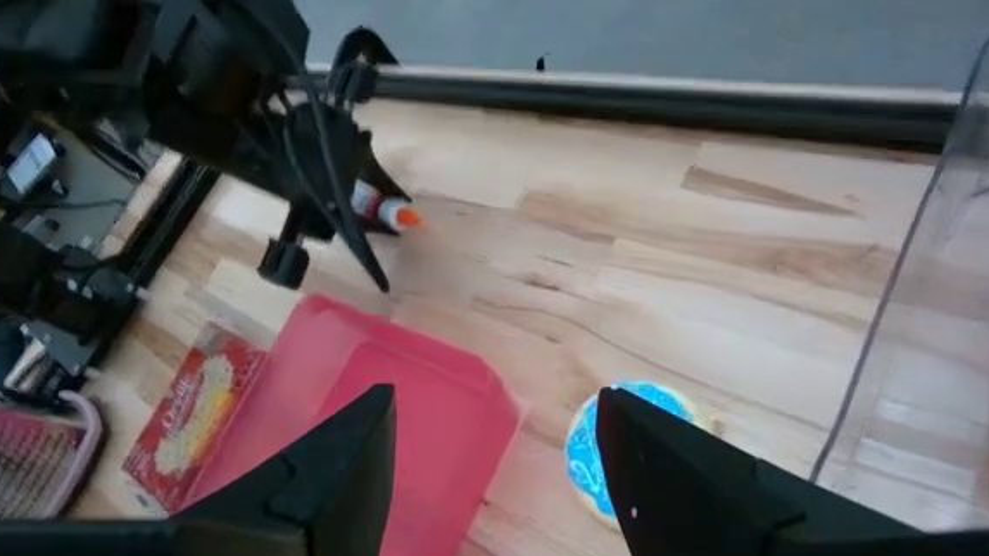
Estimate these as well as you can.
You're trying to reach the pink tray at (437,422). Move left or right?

left

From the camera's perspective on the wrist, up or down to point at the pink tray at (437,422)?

down

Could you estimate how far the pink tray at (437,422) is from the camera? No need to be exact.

16 inches

